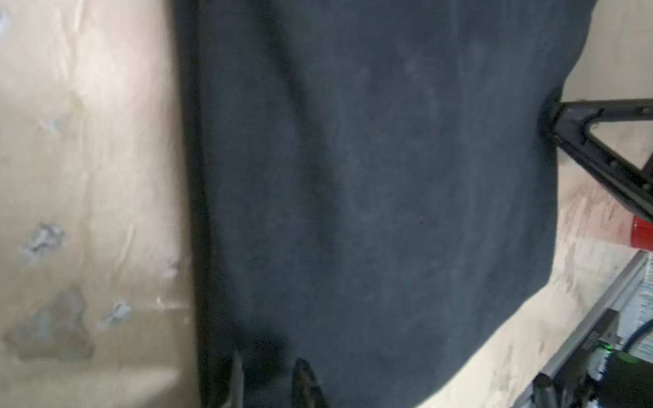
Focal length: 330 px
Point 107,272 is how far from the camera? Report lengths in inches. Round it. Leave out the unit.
3
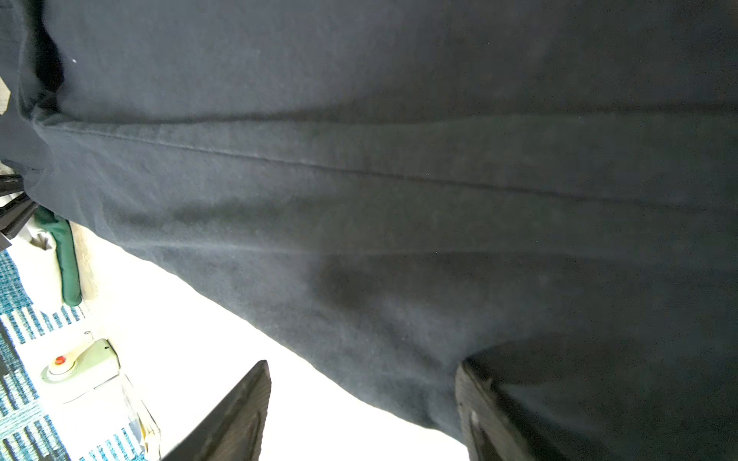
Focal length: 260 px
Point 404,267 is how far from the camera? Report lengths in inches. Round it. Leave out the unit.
4
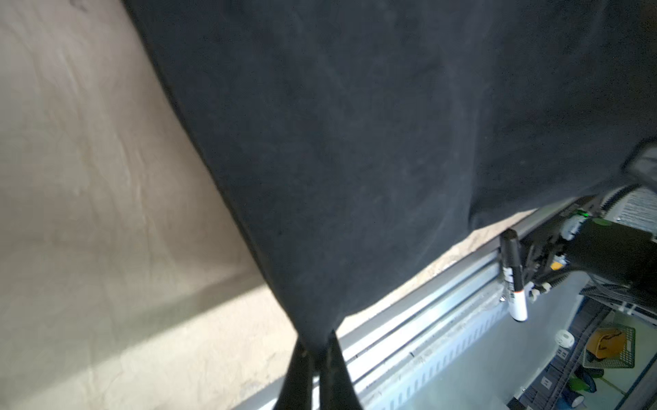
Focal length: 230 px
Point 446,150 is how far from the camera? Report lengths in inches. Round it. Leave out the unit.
4
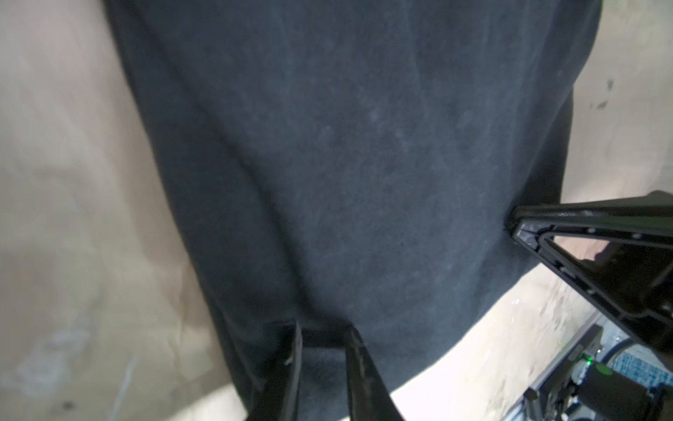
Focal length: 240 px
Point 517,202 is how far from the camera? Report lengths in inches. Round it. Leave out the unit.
6
